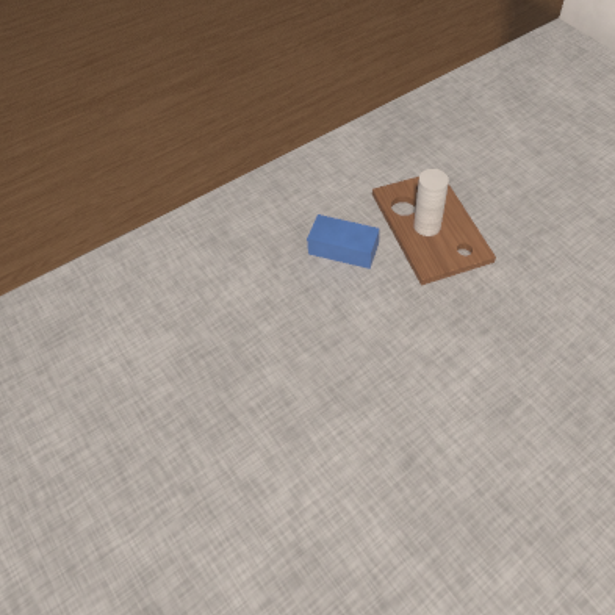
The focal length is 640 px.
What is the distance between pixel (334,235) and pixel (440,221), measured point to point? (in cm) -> 10.6
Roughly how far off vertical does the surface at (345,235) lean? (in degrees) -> 90
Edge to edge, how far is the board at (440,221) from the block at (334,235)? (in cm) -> 1.9
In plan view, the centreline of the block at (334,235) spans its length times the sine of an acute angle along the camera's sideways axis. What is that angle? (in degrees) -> 66
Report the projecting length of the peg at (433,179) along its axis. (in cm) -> 6.6
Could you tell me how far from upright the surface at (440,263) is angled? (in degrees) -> 89
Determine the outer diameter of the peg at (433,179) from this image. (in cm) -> 2.8
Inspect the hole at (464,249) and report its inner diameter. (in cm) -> 1.6
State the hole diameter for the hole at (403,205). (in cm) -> 2.7
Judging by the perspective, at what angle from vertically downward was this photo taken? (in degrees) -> 34
